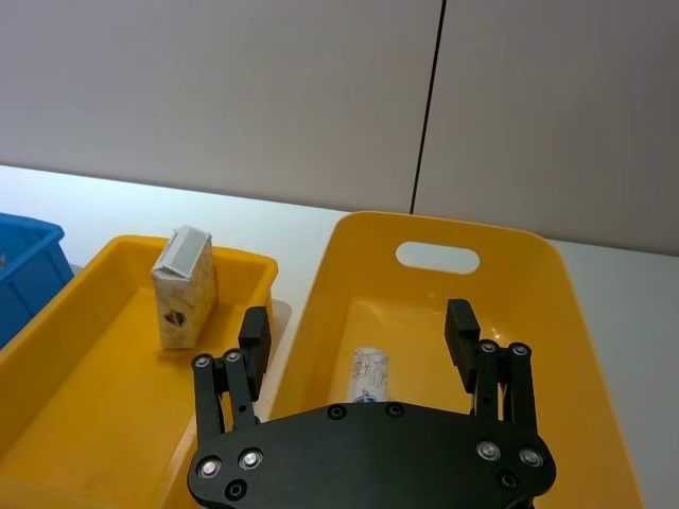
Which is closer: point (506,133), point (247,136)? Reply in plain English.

Should be point (506,133).

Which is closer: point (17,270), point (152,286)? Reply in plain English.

Should be point (17,270).

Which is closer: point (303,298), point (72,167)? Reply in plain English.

Should be point (303,298).

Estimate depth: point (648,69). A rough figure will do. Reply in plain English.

The camera is 408 millimetres from point (648,69).

